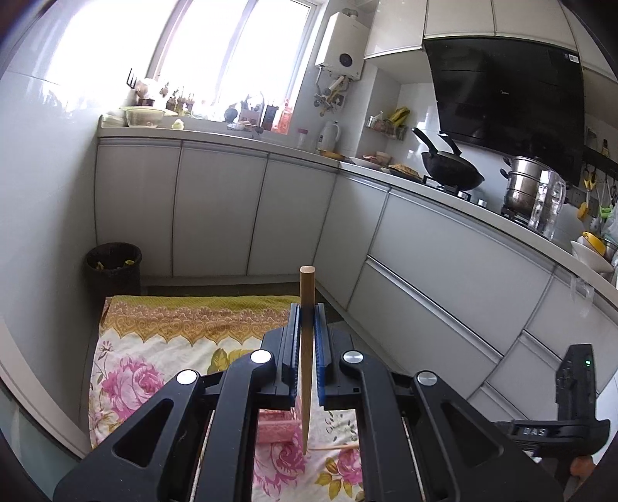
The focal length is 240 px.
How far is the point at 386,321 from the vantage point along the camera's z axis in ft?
3.16

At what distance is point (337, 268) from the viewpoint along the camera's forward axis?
1.27 meters

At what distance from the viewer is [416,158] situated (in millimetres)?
1407

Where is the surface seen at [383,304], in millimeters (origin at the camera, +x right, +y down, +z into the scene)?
(323, 223, 986)

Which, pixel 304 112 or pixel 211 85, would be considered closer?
pixel 211 85

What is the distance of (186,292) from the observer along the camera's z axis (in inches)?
42.69

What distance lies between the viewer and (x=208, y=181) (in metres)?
0.96

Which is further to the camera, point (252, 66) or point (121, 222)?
point (252, 66)

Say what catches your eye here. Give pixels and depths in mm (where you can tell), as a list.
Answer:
- wooden chopstick [306,348]
- flowered cloth [155,348]: 418 mm
- wok [452,170]: 858 mm
- steel pot [525,189]
- dark waste bin [114,265]

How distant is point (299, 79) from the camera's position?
1.42 metres

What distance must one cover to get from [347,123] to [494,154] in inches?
42.01

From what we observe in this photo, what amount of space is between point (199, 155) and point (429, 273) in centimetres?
103.9

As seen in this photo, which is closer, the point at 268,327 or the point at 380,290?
the point at 268,327

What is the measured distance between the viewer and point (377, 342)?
100.6 cm

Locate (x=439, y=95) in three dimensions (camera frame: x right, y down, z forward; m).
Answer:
(0.741, -0.894, 0.980)

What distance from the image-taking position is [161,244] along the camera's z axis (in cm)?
95.9

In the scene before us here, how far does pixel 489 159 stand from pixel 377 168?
715 millimetres

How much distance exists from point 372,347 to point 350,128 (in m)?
1.45
